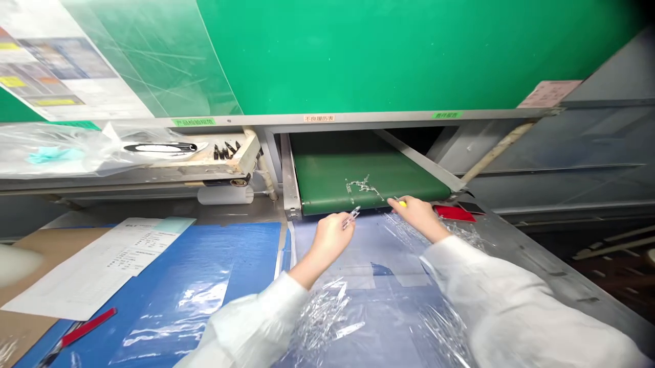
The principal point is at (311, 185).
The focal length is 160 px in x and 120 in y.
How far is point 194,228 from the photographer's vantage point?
0.53 metres

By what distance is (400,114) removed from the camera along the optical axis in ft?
1.22

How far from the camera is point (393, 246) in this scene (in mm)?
447

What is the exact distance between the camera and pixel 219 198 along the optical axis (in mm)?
569

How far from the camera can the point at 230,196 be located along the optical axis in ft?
1.87

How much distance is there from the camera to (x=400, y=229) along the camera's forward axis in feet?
1.61

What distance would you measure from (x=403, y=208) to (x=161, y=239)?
0.69 metres

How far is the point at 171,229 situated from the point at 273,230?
1.095 ft

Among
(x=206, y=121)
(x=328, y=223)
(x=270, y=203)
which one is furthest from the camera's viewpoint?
(x=270, y=203)

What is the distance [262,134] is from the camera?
0.45 meters

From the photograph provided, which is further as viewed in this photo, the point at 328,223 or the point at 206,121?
the point at 206,121

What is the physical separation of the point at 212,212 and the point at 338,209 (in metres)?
0.47

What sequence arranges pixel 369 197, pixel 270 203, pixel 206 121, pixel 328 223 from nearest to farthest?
pixel 328 223
pixel 206 121
pixel 369 197
pixel 270 203

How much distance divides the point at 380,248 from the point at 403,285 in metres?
0.11

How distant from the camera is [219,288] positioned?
14.79 inches

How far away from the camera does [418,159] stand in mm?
551

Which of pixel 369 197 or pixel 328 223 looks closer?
pixel 328 223

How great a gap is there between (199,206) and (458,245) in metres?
0.76

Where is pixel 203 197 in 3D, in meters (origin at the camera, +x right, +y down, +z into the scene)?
(-0.378, 0.054, 0.562)

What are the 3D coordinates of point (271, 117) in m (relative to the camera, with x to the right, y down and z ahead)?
(-0.090, -0.200, 0.357)

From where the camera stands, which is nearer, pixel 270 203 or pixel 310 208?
pixel 310 208

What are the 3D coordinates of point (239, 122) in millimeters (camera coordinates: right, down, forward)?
(-160, -186, 357)

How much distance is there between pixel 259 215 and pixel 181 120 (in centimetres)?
40.6
